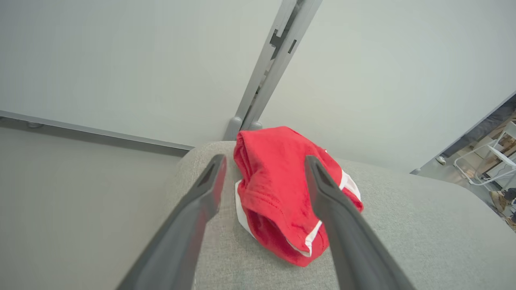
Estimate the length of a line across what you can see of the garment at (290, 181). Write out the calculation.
Physical size ≈ 13.3 cm
Edge pixels: (246, 229), (322, 148)
Size in pixels = √((322 - 246)² + (229 - 148)²) = 111 px
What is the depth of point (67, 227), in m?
0.42
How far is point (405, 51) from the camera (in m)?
0.55
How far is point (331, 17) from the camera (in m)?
0.46
